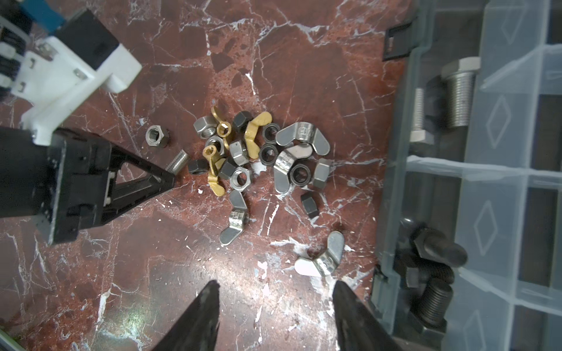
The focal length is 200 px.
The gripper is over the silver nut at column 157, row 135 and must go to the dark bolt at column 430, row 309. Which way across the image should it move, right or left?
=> right
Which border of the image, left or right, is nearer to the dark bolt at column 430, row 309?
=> right
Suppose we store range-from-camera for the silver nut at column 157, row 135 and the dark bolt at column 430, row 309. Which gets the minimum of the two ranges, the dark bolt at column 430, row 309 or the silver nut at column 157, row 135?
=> the dark bolt
